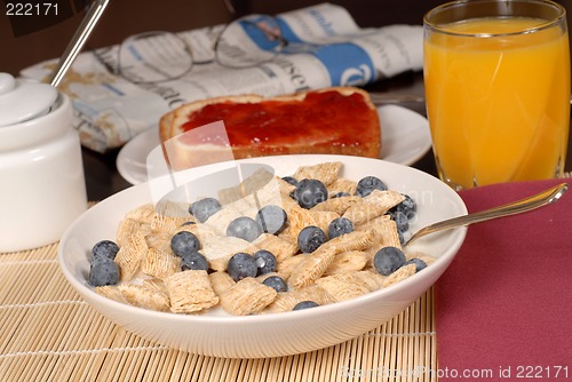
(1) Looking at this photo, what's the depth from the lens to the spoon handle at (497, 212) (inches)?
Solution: Around 26 in
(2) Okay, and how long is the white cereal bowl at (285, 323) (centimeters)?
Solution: Around 17 cm
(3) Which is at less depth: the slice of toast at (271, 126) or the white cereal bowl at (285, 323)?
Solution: The white cereal bowl
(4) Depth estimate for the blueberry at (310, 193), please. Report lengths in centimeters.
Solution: Around 71 cm
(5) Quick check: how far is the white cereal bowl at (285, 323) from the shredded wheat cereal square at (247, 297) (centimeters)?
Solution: Around 3 cm
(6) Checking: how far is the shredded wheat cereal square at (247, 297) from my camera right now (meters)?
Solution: Around 0.60 m
